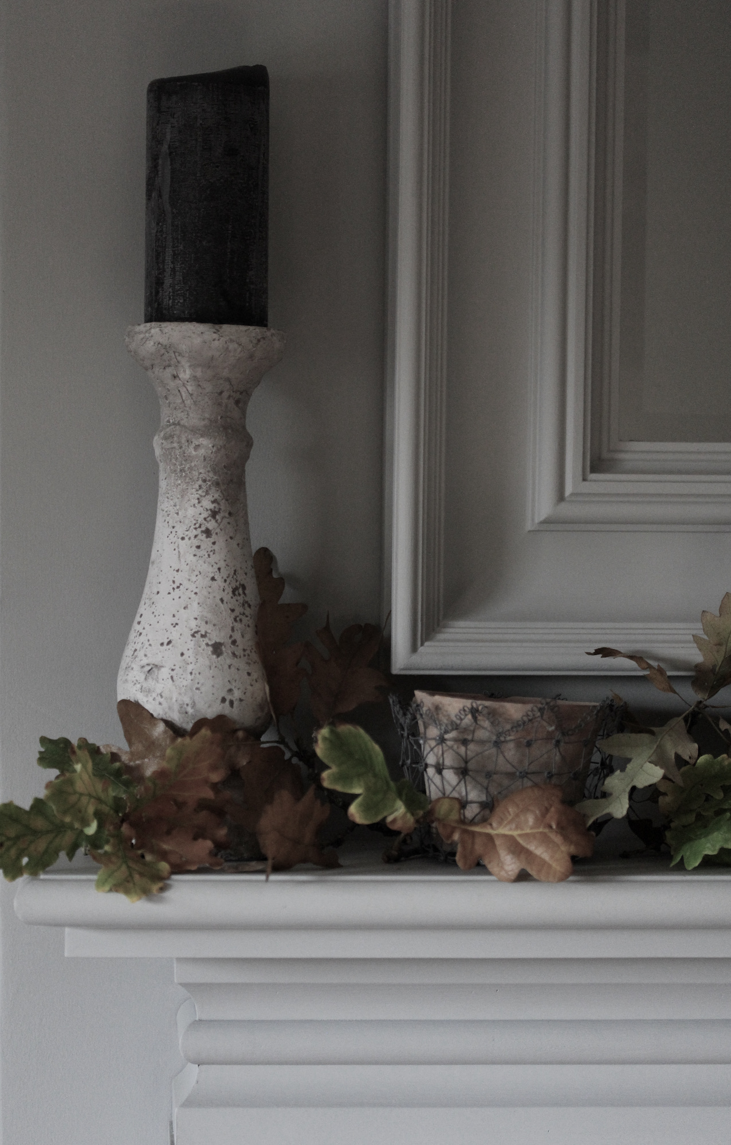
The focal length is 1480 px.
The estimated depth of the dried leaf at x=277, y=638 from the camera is ninety-one centimetres.
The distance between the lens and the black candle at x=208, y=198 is eighty-eight centimetres.
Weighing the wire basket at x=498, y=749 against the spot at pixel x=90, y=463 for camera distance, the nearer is the wire basket at x=498, y=749.
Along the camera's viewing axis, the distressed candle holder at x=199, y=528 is eighty-nine centimetres out.
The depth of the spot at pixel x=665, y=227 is ninety-five centimetres.
